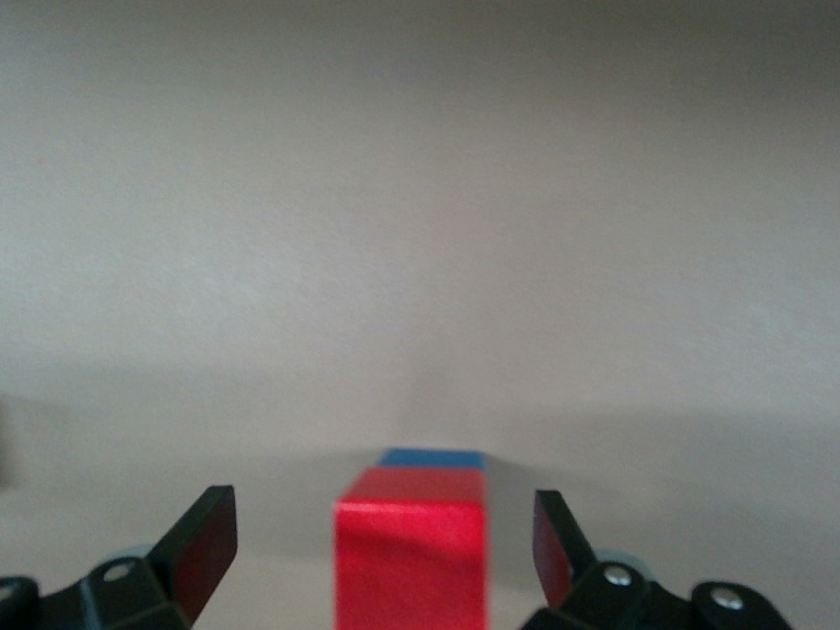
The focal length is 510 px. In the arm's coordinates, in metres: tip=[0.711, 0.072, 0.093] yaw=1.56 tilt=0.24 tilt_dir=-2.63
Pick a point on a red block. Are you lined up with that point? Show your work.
Red block: pixel (410, 524)
Where the gripper would land: (396, 492)
Gap right in the picture ~ 0.006 m
Gap up in the picture ~ -0.008 m
Picture right, in the arm's axes = (cos(yaw), sin(yaw)) = (cos(1.56), sin(1.56)) = (0.011, 1.000)
Picture up, in the arm's axes = (-sin(yaw), cos(yaw)) = (-1.000, 0.011)
Move = gap right * picture right + gap up * picture up = 0.006 * (0.011, 1.000) + (-0.008) * (-1.000, 0.011) = (0.008, 0.006) m
Goal = tip + move = (0.711, 0.072) + (0.008, 0.006) = (0.719, 0.078) m
Distance to move = sqrt(0.008**2 + 0.006**2) = 0.010 m
Lined up (within 0.02 m)? 0.010 < 0.02, so yes
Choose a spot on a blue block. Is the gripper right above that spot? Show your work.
Blue block: pixel (436, 458)
Where the gripper would land: (396, 492)
Gap right in the picture ~ 0.007 m
Gap up in the picture ~ -0.001 m
Picture right, in the arm's axes = (cos(yaw), sin(yaw)) = (cos(1.56), sin(1.56)) = (0.011, 1.000)
Picture up, in the arm's axes = (-sin(yaw), cos(yaw)) = (-1.000, 0.011)
Move = gap right * picture right + gap up * picture up = 0.007 * (0.011, 1.000) + (-0.001) * (-1.000, 0.011) = (0.001, 0.007) m
Goal = tip + move = (0.711, 0.072) + (0.001, 0.007) = (0.712, 0.079) m
Distance to move = sqrt(0.001**2 + 0.007**2) = 0.007 m
Lined up (within 0.02 m)? 0.007 < 0.02, so yes
